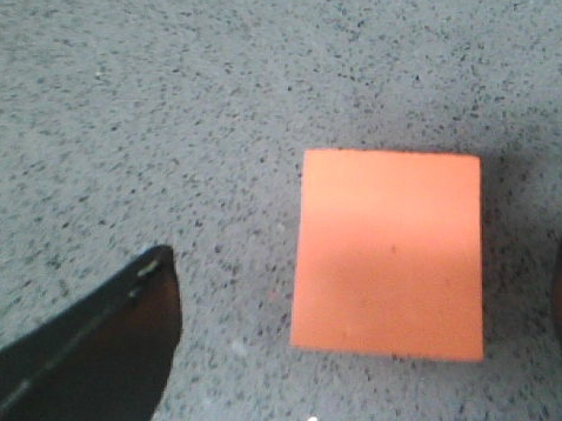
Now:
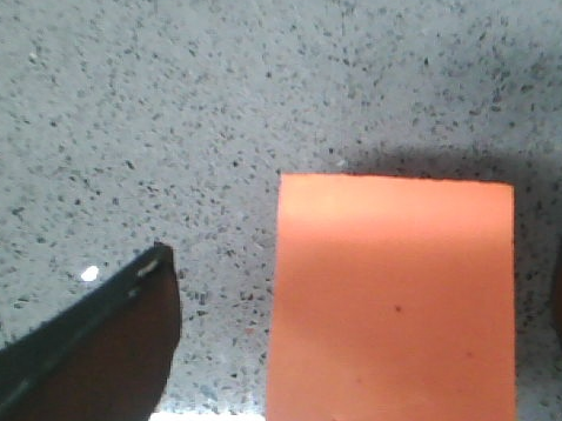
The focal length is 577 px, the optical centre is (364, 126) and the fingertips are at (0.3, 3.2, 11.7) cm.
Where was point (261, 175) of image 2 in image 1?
[283, 169]
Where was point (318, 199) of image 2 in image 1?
[332, 168]
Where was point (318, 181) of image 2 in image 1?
[332, 154]
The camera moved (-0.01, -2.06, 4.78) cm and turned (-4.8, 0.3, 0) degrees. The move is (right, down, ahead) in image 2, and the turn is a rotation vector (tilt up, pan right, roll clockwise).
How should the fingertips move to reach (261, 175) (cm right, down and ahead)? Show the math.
Same point in image 1: (283, 169)
Lens distortion: small
Corrected for the turn = (283, 169) rotated by (4.8, -0.3, 0) degrees = (280, 121)
Disparity in y = 121 - 175 = -54 px
Pixels from centre = 121 - 126 = -5 px
Depth = (focal length * move down - pixels from centre * move ahead) / disparity = (577 * (-2.06) - (-5) * 4.78) / (-54) = (-1188.62 - (-23.9)) / (-54) = -1164.72 / (-54) = 21.6 cm
Right of the camera = (x - centre x) * depth / focal length = (261 - 364) * 21.6 / 577 = -3.9 cm
Down from the camera = (y - centre y) * depth / focal length = (175 - 126) * 21.6 / 577 = 1.8 cm
From the fingertips = (right, down, depth) - fingertips = (-3.9, 1.8, 21.6) - (0.3, 3.2, 11.7) = (-4.2, -1.4, 9.9) cm
If I closed now, would that point be between the fingertips? no
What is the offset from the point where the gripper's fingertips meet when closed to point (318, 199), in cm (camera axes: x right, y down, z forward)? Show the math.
Same point in image 1: (332, 168)
Lens distortion: small
Corrected for the turn = (332, 168) rotated by (4.8, -0.3, 0) degrees = (329, 120)
Disparity in y = 120 - 199 = -79 px
Pixels from centre = 120 - 126 = -6 px
Depth = (focal length * move down - pixels from centre * move ahead) / disparity = (577 * (-2.06) - (-6) * 4.78) / (-79) = (-1188.62 - (-28.68)) / (-79) = -1159.94 / (-79) = 14.7 cm
Right of the camera = (x - centre x) * depth / focal length = (318 - 364) * 14.7 / 577 = -1.2 cm
Down from the camera = (y - centre y) * depth / focal length = (199 - 126) * 14.7 / 577 = 1.9 cm
From the fingertips = (right, down, depth) - fingertips = (-1.2, 1.9, 14.7) - (0.3, 3.2, 11.7) = (-1.5, -1.3, 3.0) cm
If I closed now, would that point be between the fingertips? no
